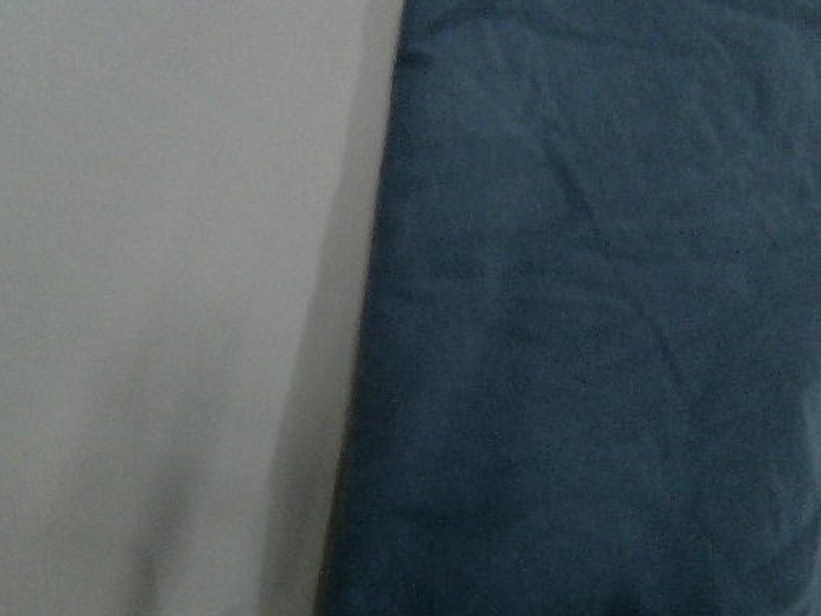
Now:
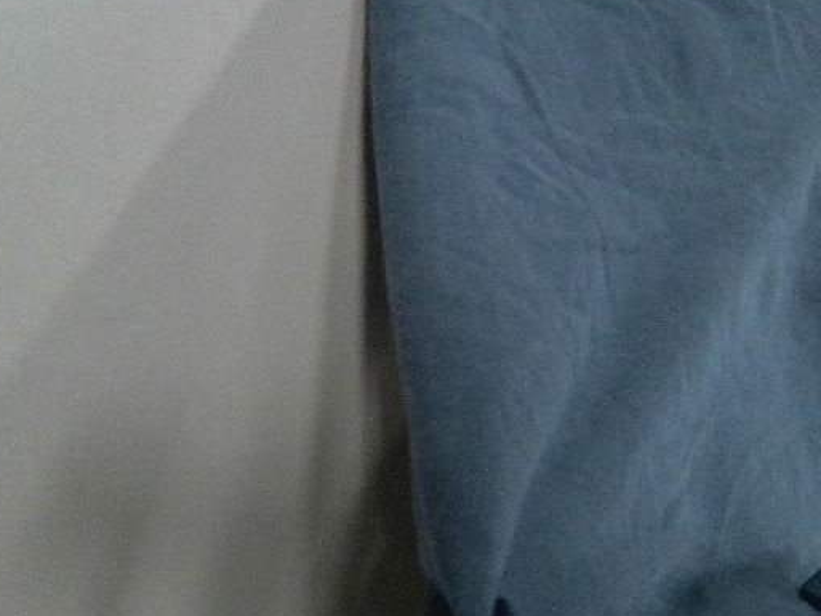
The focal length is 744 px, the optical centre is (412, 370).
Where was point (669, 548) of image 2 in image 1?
out of view
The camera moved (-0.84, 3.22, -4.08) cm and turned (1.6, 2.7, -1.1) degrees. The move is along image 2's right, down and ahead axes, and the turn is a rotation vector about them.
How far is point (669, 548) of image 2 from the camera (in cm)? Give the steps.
Match in image 1: out of view, so can't triangulate
Estimated depth: about 22.5 cm
